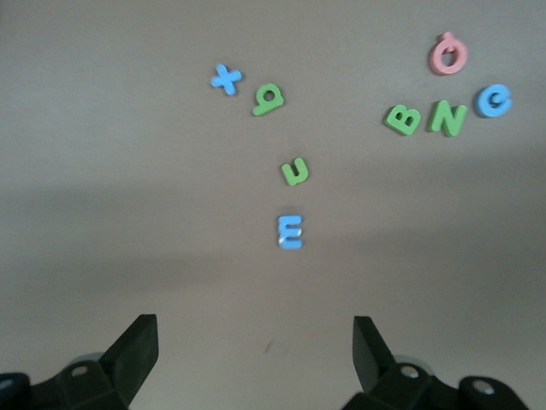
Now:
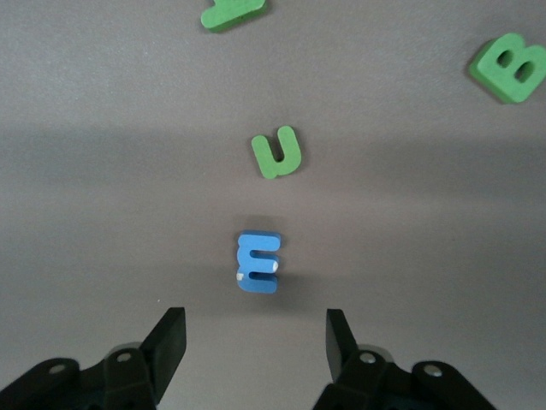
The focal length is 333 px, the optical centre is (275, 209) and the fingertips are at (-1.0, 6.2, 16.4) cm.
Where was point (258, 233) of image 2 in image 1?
[289, 215]
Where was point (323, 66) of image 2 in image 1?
[314, 126]
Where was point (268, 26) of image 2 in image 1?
[285, 111]
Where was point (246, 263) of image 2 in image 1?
[283, 232]
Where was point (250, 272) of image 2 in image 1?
[286, 237]
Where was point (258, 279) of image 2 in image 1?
[291, 241]
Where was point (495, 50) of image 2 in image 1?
[394, 112]
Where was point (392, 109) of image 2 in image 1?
[351, 144]
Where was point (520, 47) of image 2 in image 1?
[405, 110]
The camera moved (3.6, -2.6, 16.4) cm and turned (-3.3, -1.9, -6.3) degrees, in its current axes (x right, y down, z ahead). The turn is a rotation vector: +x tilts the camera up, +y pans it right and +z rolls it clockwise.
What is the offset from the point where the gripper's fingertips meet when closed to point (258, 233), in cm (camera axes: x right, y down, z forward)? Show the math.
Same point in image 1: (289, 215)
Lens distortion: small
Corrected for the turn = (289, 215) rotated by (3.3, 1.9, 6.3) degrees = (300, 198)
Shift in x = 300 - 258 = 42 px
Pixels from centre = 300 - 275 = 25 px
Depth = (focal length · move right - pixels from centre · move ahead) / shift = (333 · 3.6 - 25 · 16.4) / 42 = (1198.8 - 410) / 42 = 788.8 / 42 = 18.8 cm
Right of the camera = (x - centre x) · depth / focal length = (258 - 275) · 18.8 / 333 = -1.0 cm
Down from the camera = (y - centre y) · depth / focal length = (233 - 209) · 18.8 / 333 = 1.4 cm
Offset = (right, down, depth) - fingertips = (-1.0, 1.4, 18.8) - (-1.0, 6.2, 16.4) = (0.0, -4.8, 2.4) cm
Between the fingers? no
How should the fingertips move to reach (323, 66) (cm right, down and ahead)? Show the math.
Same point in image 1: (314, 126)
Lens distortion: small
Corrected for the turn = (314, 126) rotated by (3.3, 1.9, 6.3) degrees = (336, 110)
Shift in y = 110 - 66 = 44 px
Pixels from centre = 110 - 209 = -99 px
Depth = (focal length · move down - pixels from centre · move ahead) / shift = (333 · (-2.6) - (-99) · 16.4) / 44 = (-865.8 - (-1623.6)) / 44 = 757.8 / 44 = 17.2 cm
Right of the camera = (x - centre x) · depth / focal length = (323 - 275) · 17.2 / 333 = 2.5 cm
Down from the camera = (y - centre y) · depth / focal length = (66 - 209) · 17.2 / 333 = -7.4 cm
Offset = (right, down, depth) - fingertips = (2.5, -7.4, 17.2) - (-1.0, 6.2, 16.4) = (3.5, -13.6, 0.8) cm
Between the fingers? no
